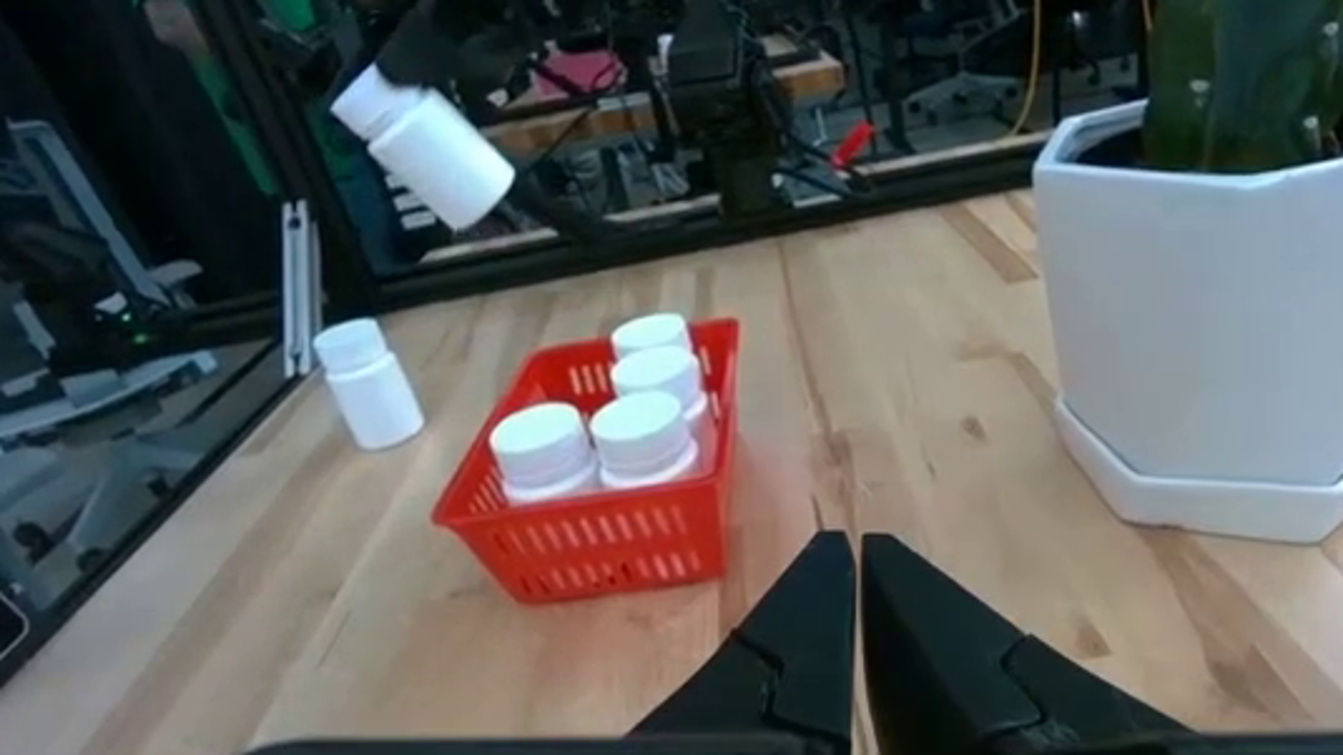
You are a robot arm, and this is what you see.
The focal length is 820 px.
Splitting the image down the middle, would the right piece hold more or less of the bottle near (365,377) than the left piece?
less

Which way should the wrist shift in the image, right or left, to go from hovering above the bottle near (365,377) to hovering above the tall green cactus near (1253,48)?
right

Does dragging the white hexagonal pot near (1241,282) rightward take it away from the middle of the image?
yes

